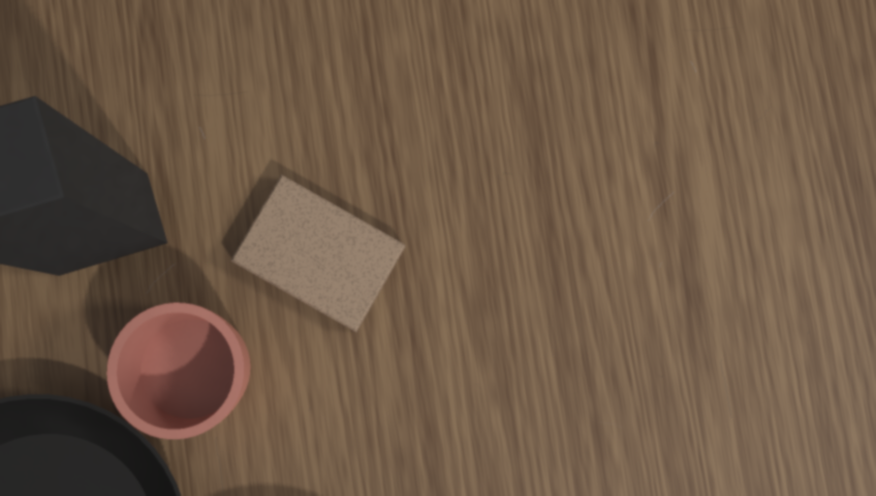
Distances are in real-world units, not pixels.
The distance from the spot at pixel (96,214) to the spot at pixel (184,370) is 10.4 cm.
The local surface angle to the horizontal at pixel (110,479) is 0°.
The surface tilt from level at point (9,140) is 0°.
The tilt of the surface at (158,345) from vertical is 90°.
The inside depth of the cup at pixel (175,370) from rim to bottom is 2.8 cm.
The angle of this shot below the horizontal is 84°.
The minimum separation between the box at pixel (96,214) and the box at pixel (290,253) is 2.9 cm.
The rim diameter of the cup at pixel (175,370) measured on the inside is 4.4 cm.
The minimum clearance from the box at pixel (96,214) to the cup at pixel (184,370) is 2.8 cm.
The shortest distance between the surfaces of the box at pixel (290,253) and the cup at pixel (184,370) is 2.2 cm.
